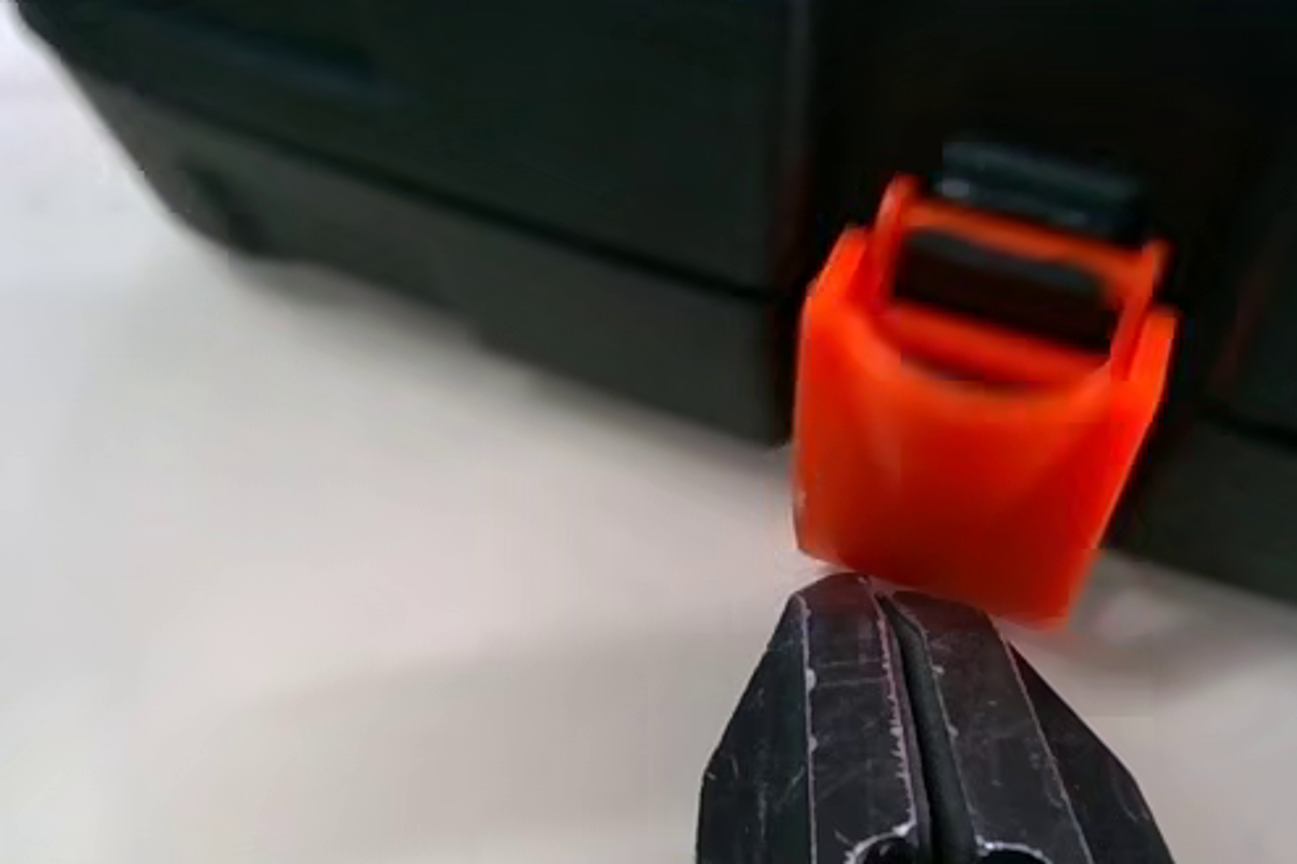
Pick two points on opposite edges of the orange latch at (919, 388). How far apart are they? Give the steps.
Actual size ≈ 2.7 cm
Edge pixels: (797, 356), (1142, 447)
Size in the image = √((1142 − 797)² + (447 − 356)²) = 357 px
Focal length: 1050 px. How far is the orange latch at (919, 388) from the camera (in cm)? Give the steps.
Distance from the camera = focal length × actual size / size in the image = 1050 × 2.7 / 357 = 7.9 cm
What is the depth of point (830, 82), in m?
0.079
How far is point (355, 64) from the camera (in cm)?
8.9
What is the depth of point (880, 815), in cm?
6.2
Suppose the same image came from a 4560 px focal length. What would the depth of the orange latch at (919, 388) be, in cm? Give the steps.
Distance from the camera = focal length × actual size / size in the image = 4560 × 2.7 / 357 = 34.5 cm
